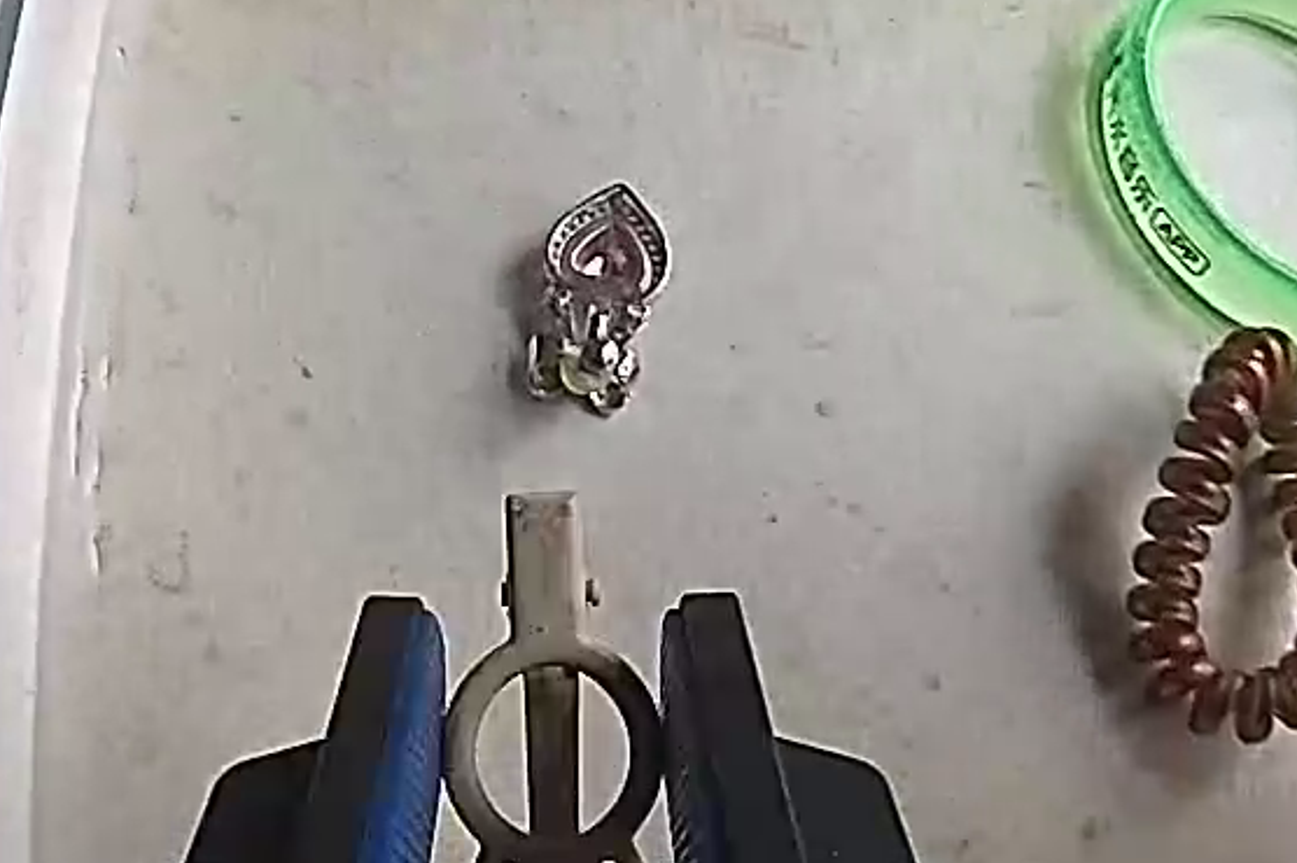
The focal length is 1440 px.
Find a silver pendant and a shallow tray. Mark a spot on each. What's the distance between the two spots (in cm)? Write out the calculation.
Silver pendant: pixel (598, 290), depth ≈ 20.5 cm
Shallow tray: pixel (15, 75), depth ≈ 19.3 cm
Offset across the image ≈ 8.8 cm
Depth offset = 20.5 - 19.3 = 1.2 cm
Total distance = sqrt(offset across the image^2 + depth offset^2) = sqrt(8.8^2 + 1.2^2) = 8.9 cm
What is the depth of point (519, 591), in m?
0.130
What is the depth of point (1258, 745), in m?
0.188
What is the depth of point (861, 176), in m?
0.227
